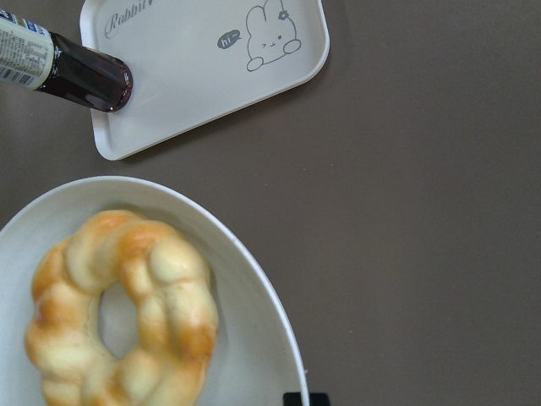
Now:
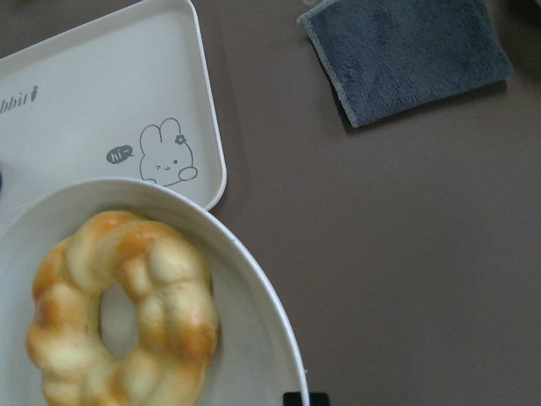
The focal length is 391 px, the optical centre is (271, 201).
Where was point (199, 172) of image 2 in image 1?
[303, 43]
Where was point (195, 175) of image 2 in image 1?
[299, 47]
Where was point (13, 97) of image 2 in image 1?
[133, 5]
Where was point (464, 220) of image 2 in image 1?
out of view
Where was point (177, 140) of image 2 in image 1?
[281, 16]
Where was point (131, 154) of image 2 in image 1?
[239, 37]
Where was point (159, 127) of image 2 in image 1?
[263, 7]
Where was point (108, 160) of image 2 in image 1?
[219, 46]
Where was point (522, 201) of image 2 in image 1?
out of view
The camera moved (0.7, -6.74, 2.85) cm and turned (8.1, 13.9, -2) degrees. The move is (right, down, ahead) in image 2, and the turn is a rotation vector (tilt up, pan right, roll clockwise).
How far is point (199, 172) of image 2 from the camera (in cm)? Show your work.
In image 1: (303, 43)
Lens distortion: small
With the camera's turn undone = (303, 43) rotated by (-8.1, -13.9, 2) degrees = (212, 103)
Shift in y = 103 - 172 = -69 px
Pixels from centre = 103 - 201 = -98 px
Depth = (focal length · move down - pixels from centre · move ahead) / shift = (391 · (-6.74) - (-98) · 2.85) / (-69) = (-2635.34 - (-279.3)) / (-69) = -2356.04 / (-69) = 34.1 cm
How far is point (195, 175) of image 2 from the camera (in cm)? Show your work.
In image 1: (299, 47)
Lens distortion: small
With the camera's turn undone = (299, 47) rotated by (-8.1, -13.9, 2) degrees = (208, 106)
Shift in y = 106 - 175 = -69 px
Pixels from centre = 106 - 201 = -95 px
Depth = (focal length · move down - pixels from centre · move ahead) / shift = (391 · (-6.74) - (-95) · 2.85) / (-69) = (-2635.34 - (-270.75)) / (-69) = -2364.59 / (-69) = 34.3 cm
